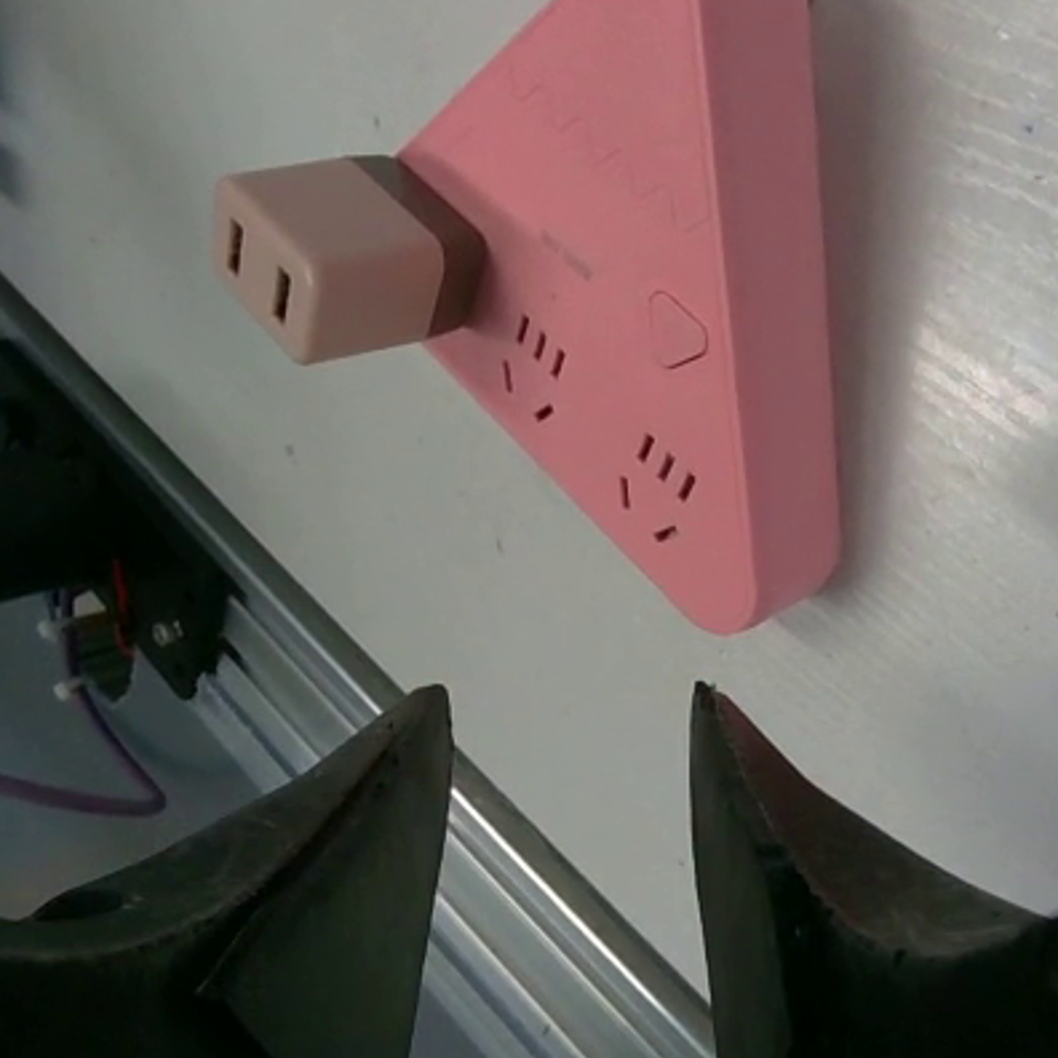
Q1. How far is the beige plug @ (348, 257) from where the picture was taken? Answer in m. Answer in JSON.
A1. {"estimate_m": 0.212}

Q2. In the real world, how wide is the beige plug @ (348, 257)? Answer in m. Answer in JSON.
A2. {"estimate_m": 0.056}

